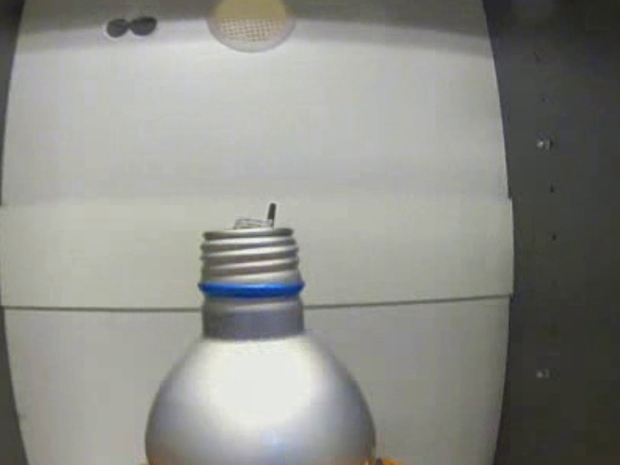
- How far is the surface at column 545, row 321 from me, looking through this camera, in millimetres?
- approx. 283 millimetres
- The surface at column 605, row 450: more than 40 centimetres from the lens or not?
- no
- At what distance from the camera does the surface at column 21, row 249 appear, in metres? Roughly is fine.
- approx. 0.28 metres
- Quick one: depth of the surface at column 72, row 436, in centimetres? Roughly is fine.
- approx. 27 centimetres
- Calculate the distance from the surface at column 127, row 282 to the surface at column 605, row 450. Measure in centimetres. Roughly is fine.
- approx. 29 centimetres
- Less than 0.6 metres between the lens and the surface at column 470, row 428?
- yes
